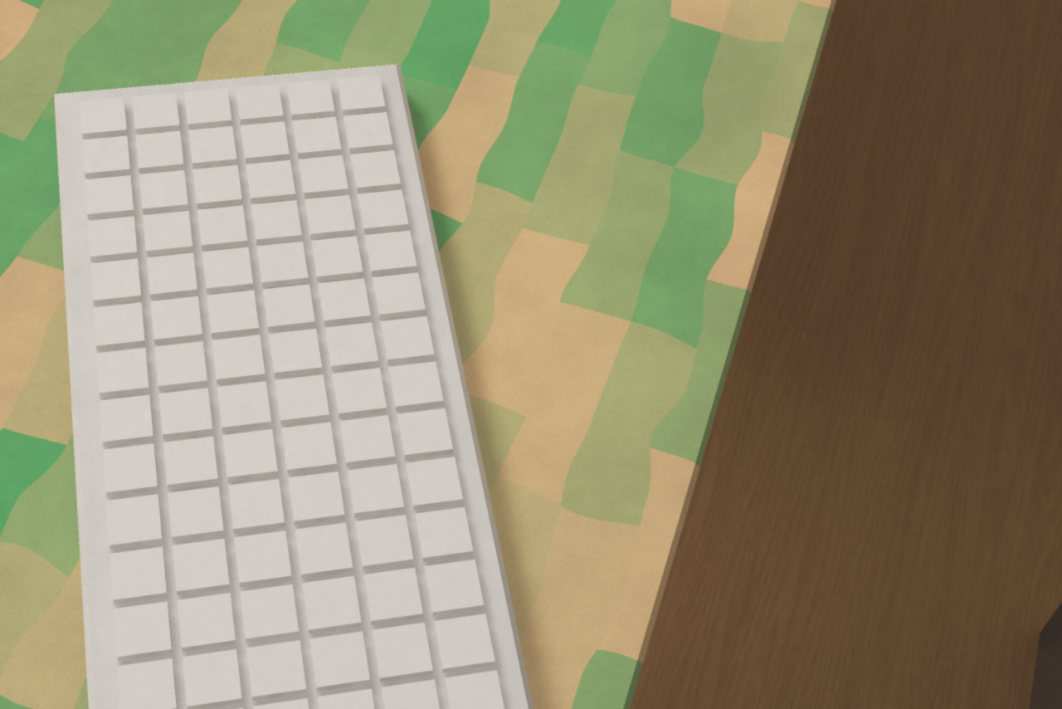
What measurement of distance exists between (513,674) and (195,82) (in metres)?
0.27

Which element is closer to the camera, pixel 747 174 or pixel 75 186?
pixel 75 186

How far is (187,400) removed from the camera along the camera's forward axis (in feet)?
1.88

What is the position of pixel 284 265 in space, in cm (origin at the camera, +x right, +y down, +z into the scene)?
(-8.6, -3.1, 60.7)

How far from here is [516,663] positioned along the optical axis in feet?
1.74

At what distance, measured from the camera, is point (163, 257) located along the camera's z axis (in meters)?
0.60

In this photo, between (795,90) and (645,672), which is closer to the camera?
(795,90)

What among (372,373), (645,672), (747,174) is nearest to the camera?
(372,373)

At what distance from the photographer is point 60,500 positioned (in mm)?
567

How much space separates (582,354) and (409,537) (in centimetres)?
10.4

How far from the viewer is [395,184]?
0.63m

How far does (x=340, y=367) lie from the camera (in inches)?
23.06

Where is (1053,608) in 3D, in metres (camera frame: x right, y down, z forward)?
(0.416, 0.203, 1.391)

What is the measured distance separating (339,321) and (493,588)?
0.369 ft

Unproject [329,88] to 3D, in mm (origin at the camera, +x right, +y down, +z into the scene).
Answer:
(-76, -100, 656)

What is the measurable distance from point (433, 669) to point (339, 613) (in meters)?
0.03

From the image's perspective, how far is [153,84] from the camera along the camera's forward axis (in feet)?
2.21

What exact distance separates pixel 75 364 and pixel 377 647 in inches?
5.72

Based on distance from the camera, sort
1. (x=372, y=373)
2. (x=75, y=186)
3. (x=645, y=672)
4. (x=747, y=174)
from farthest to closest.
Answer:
(x=645, y=672) > (x=747, y=174) > (x=75, y=186) > (x=372, y=373)

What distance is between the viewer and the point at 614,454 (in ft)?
1.95

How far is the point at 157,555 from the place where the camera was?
53.9 centimetres

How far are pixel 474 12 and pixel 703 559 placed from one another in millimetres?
764

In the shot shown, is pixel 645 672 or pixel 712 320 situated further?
pixel 645 672
